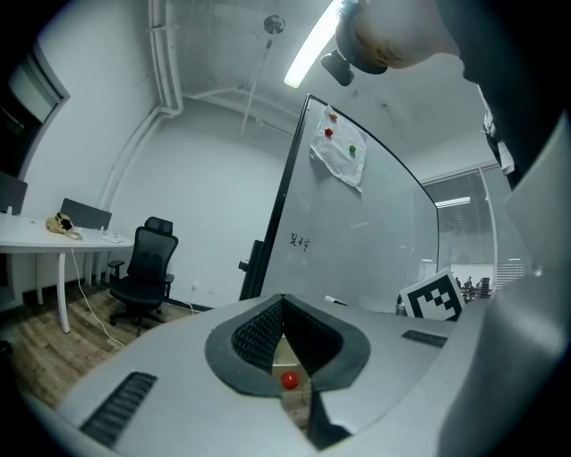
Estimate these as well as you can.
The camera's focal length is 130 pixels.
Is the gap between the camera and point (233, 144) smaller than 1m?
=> No
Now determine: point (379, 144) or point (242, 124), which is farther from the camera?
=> Point (242, 124)
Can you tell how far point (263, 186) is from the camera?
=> Around 2.08m
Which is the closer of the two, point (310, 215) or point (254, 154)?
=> Point (310, 215)
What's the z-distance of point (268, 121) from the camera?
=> Around 2.04m
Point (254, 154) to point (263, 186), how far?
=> Around 0.60m
